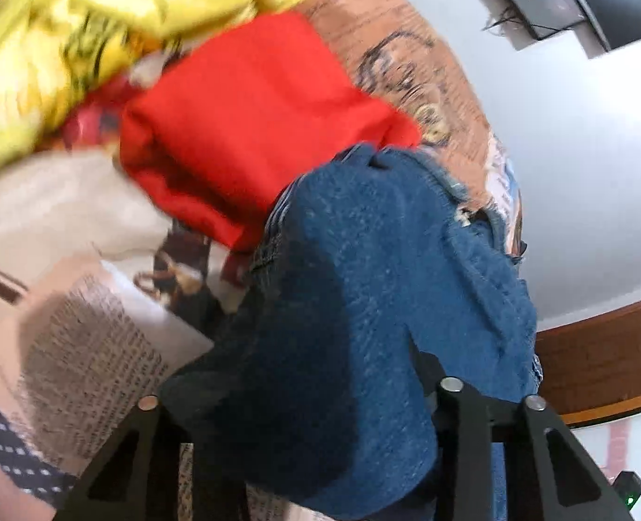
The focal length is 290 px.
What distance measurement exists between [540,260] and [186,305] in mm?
1866

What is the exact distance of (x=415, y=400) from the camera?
0.07 meters

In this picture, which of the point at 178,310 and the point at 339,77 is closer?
the point at 178,310

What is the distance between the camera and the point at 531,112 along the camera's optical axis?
88.0cm

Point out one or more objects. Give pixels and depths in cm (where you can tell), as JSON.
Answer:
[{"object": "denim jacket", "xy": [388, 260]}, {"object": "red garment", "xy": [257, 115], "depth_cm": 15.3}, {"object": "yellow cartoon-print cloth", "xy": [60, 40]}]

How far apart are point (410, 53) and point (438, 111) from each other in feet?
0.36

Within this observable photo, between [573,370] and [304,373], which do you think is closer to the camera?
[304,373]

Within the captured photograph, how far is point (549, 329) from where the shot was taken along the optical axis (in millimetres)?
1608

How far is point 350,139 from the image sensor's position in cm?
22.0

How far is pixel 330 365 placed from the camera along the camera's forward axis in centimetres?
6.8

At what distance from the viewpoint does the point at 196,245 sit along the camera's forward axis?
15.2 cm

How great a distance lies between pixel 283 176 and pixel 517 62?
1274mm

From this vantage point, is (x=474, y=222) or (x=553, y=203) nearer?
(x=474, y=222)

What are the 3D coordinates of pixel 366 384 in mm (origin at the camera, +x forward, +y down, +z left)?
(65, 30, -11)

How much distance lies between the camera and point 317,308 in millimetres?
76

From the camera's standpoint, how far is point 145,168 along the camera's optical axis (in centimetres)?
13.6

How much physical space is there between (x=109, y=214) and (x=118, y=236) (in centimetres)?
1.5

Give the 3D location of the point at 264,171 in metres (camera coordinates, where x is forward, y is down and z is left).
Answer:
(0.153, -0.049, 0.032)
